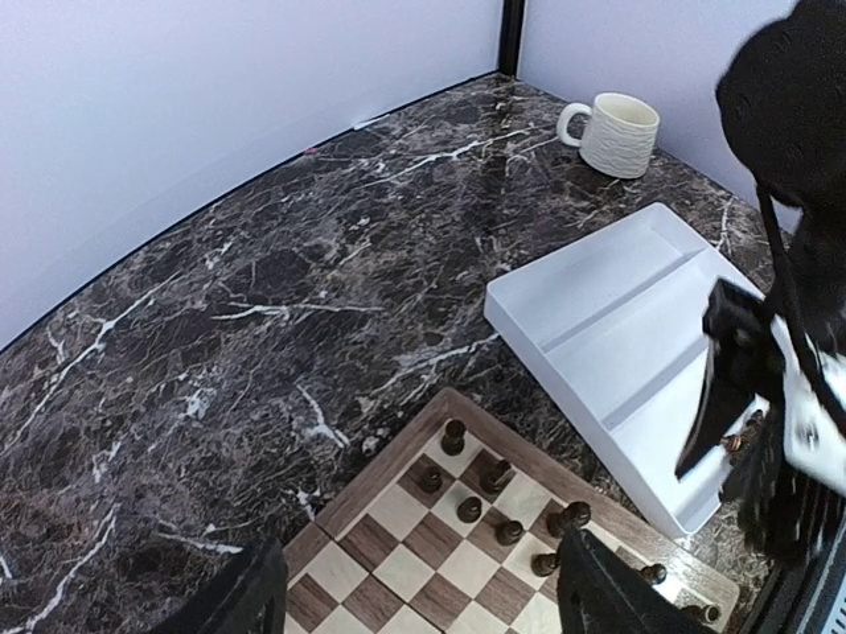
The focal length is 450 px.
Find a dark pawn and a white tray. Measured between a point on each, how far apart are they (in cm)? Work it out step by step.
Dark pawn: pixel (454, 435), depth ≈ 31.2 cm
White tray: pixel (600, 316), depth ≈ 40.7 cm
Offset in the image plane ≈ 17.2 cm
Depth offset = 40.7 − 31.2 = 9.5 cm
Straight-line distance = √(offset in the image plane² + depth offset²) = √(17.2² + 9.5²) = 19.6 cm
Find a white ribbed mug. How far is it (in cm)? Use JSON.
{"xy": [615, 144], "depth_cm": 51.1}
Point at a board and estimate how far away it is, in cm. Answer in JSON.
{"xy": [386, 562], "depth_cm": 26.7}
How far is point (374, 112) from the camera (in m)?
0.668
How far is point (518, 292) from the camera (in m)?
0.418
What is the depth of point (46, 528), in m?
0.284
